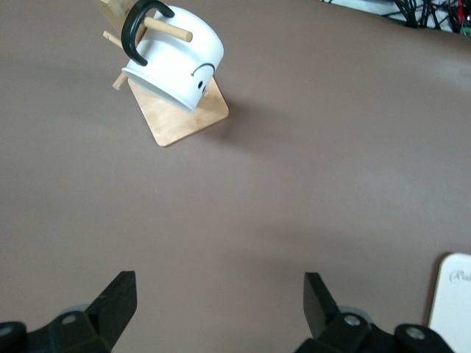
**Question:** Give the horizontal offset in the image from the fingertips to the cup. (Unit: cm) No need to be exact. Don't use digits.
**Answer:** left by six centimetres

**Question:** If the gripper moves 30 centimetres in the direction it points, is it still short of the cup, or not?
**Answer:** nope

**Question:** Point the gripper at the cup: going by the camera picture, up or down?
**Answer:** up

